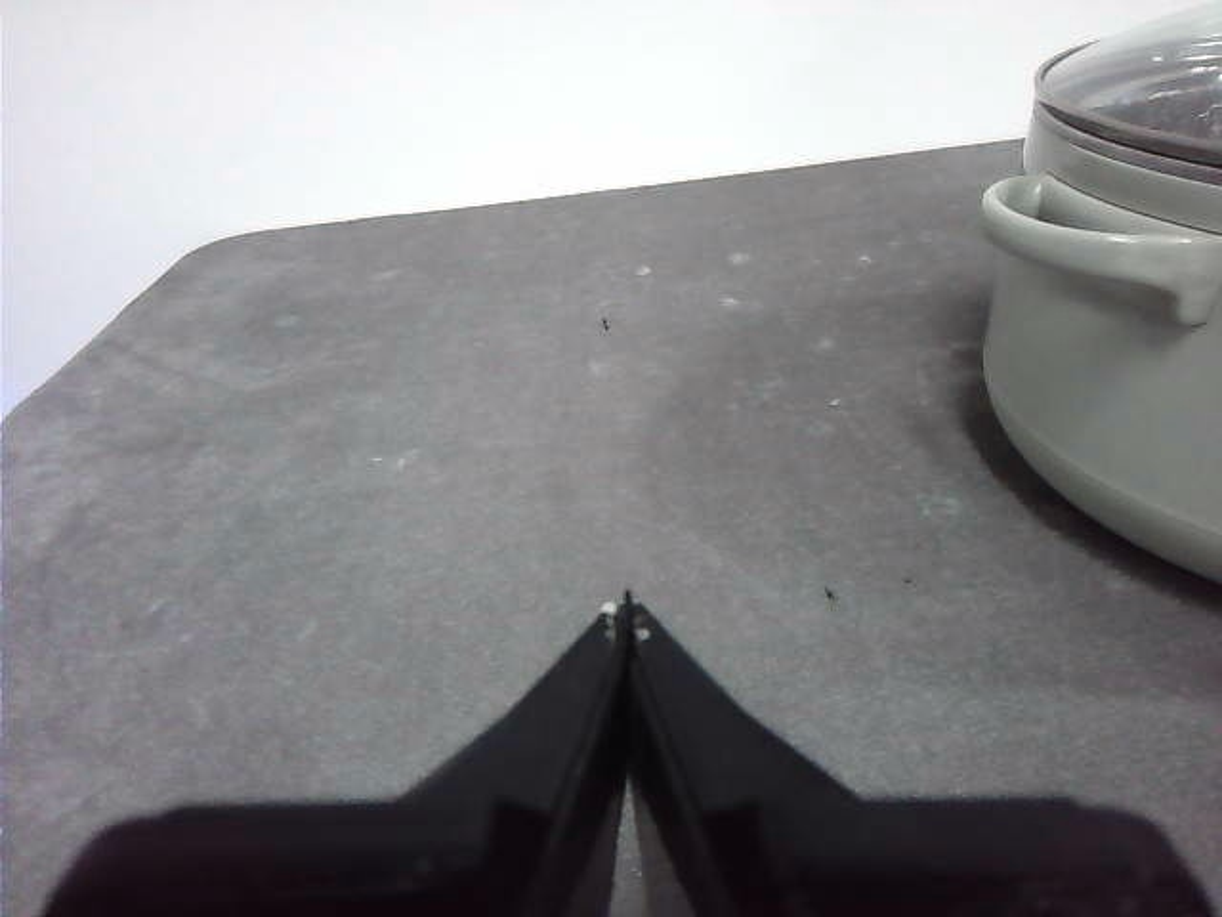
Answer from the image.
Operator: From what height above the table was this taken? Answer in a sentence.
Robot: It's 215 millimeters up.
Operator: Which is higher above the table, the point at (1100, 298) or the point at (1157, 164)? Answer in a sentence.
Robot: It's the point at (1157, 164).
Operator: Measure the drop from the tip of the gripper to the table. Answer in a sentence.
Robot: I'd estimate 120 millimeters.
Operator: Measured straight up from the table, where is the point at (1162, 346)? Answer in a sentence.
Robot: It's 88 millimeters up.
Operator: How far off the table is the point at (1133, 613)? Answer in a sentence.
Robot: It's 0 millimeters up.
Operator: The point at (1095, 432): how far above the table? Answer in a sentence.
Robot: It's 51 millimeters up.
